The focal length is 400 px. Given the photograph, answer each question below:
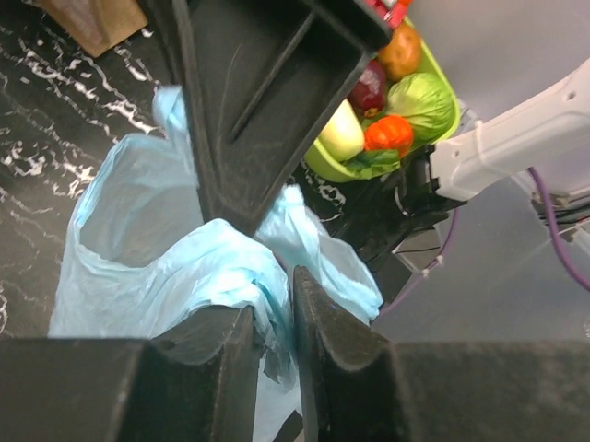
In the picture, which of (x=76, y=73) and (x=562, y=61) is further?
(x=562, y=61)

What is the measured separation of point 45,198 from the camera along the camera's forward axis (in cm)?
44.4

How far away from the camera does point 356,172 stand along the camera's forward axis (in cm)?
52.2

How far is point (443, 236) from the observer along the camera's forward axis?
2.096ft

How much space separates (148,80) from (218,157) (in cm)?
47.1

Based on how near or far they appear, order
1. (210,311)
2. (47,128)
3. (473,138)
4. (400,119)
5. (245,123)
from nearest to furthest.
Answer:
(210,311) → (245,123) → (473,138) → (47,128) → (400,119)

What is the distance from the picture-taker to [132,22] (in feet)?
1.745

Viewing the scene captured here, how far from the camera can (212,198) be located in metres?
0.130

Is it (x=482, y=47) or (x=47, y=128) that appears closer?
(x=47, y=128)

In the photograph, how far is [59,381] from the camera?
3.1 centimetres

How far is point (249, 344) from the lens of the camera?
9.0 centimetres

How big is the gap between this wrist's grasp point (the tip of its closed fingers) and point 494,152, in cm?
33.2

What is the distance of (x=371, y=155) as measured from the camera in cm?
56.1

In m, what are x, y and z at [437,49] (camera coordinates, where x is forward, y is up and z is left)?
(0.688, 0.294, -0.244)

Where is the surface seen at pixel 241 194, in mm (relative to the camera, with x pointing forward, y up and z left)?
(133, 9, 18)

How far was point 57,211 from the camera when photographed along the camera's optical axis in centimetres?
44.5

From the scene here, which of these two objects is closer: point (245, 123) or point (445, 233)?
point (245, 123)

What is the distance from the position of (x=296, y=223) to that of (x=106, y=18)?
0.514 meters

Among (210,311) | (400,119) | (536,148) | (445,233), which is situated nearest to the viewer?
(210,311)

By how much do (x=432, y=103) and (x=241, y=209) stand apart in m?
0.523

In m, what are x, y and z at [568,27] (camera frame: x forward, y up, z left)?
(0.561, 0.270, -0.380)

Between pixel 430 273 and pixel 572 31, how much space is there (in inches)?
15.36

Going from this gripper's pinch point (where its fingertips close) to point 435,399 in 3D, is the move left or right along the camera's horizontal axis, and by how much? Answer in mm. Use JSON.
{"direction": "right", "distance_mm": 18}

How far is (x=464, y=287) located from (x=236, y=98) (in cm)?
58.8

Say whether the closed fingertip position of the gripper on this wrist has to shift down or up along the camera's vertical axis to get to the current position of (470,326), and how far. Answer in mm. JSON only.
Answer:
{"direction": "down", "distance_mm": 141}

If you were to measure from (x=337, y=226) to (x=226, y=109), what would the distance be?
45.5cm

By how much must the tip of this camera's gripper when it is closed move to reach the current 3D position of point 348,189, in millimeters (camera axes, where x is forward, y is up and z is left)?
(450, 67, -87)
